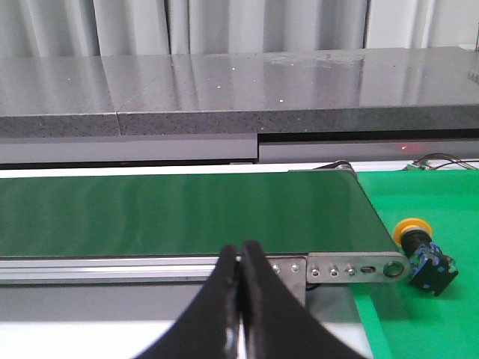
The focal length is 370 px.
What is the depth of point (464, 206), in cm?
47.6
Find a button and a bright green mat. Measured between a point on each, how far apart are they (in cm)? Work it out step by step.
Button: pixel (421, 253), depth ≈ 34.3 cm
Bright green mat: pixel (441, 313), depth ≈ 32.3 cm
Difference in the image plane ≈ 4.8 cm
Depth difference = 34.3 - 32.3 = 2.0 cm
Straight-line distance = √(difference in the image plane² + depth difference²) = √(4.8² + 2.0²) = 5.2 cm
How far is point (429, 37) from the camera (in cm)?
105.8
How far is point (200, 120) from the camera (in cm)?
58.6
